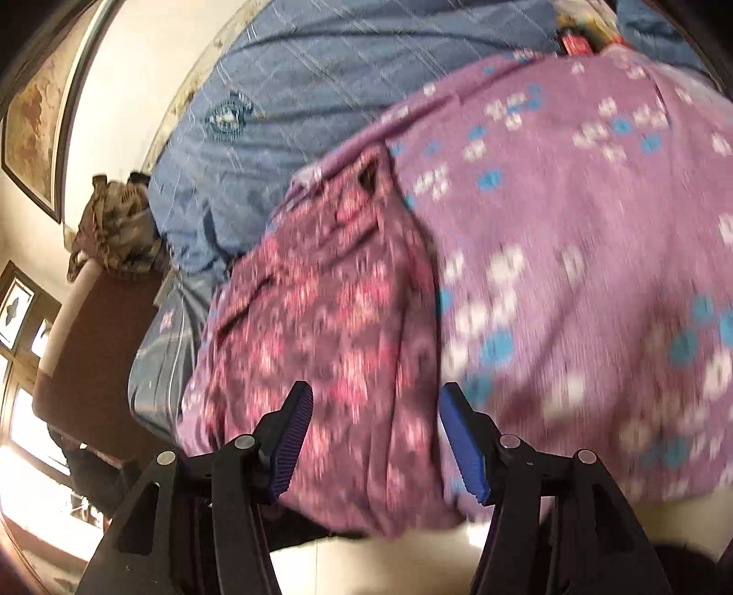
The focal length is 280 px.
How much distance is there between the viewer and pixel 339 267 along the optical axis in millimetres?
299

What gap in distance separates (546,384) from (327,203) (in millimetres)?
352

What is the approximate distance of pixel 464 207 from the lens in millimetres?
218

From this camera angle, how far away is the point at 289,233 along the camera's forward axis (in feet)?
1.331

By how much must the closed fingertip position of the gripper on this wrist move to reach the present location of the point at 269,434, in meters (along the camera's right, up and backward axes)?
(-0.034, -0.002, 0.048)

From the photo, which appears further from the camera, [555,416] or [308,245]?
[308,245]

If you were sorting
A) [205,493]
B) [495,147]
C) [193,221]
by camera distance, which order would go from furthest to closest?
[193,221] → [495,147] → [205,493]

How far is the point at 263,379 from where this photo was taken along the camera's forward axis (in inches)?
12.25

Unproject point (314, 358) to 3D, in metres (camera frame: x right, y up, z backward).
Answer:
(-0.055, -0.043, -0.265)

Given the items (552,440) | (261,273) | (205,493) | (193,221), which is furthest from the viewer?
(193,221)

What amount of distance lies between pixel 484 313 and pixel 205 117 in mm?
723

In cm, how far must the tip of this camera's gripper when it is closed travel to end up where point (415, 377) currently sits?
5.9

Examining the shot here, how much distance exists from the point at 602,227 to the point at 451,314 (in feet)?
0.400

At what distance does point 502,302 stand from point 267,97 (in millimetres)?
581

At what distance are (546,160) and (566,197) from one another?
50mm

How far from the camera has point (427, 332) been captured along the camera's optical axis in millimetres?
191

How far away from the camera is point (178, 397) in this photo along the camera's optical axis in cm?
52.1

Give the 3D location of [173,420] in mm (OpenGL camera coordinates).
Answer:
(-462, -250, -504)

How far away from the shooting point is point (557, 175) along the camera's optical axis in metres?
0.164

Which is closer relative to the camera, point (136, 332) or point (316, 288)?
point (316, 288)

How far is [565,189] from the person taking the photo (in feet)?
0.510

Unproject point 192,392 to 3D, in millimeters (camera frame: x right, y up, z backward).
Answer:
(-371, -162, -480)

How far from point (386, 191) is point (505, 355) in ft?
0.752

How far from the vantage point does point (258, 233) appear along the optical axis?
648 mm

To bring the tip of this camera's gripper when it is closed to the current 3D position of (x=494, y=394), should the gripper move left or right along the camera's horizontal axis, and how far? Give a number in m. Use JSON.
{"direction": "right", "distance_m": 0.068}

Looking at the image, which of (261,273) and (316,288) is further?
(261,273)

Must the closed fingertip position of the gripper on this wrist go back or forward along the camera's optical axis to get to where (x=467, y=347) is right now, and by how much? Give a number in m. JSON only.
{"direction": "forward", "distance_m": 0.038}
